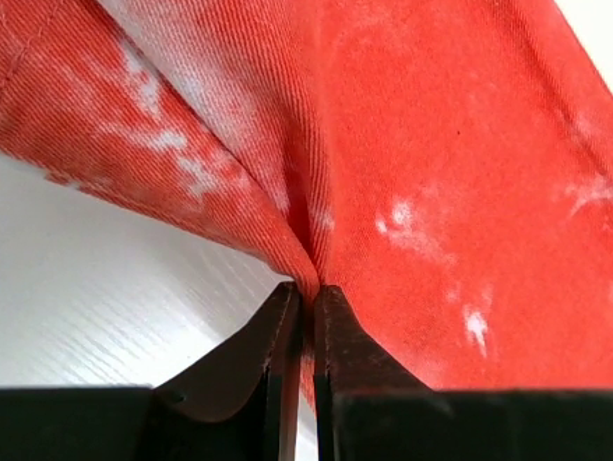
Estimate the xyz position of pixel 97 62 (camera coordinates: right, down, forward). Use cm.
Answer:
(-5.2, -4.2, 13.8)

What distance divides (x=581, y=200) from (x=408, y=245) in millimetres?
78

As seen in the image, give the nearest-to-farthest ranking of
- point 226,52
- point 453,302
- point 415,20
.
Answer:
point 226,52 < point 415,20 < point 453,302

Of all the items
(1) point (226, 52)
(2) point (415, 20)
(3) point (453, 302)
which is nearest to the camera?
(1) point (226, 52)

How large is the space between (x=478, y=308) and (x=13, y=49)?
0.18m

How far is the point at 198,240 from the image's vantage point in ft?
0.65

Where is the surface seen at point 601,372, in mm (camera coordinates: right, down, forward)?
(134, 64, 241)

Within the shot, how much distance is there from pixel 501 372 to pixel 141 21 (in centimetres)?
18.6

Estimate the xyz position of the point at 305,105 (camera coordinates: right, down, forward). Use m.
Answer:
(0.000, -0.033, 0.143)

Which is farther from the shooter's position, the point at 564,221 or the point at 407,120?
the point at 564,221

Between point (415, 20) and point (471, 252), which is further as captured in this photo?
point (471, 252)

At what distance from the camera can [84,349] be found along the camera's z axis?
0.20 meters

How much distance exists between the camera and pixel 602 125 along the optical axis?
0.20 meters

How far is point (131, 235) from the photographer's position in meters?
0.19

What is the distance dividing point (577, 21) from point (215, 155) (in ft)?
0.54

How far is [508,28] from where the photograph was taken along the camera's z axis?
189 millimetres

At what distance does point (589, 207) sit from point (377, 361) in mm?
170

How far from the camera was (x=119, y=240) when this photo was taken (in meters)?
0.19

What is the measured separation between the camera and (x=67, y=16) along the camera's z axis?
0.14 metres

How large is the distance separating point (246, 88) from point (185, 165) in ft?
0.08

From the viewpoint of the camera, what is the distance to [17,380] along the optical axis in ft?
0.63

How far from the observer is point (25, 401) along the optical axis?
0.03m

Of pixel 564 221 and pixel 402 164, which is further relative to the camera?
pixel 564 221
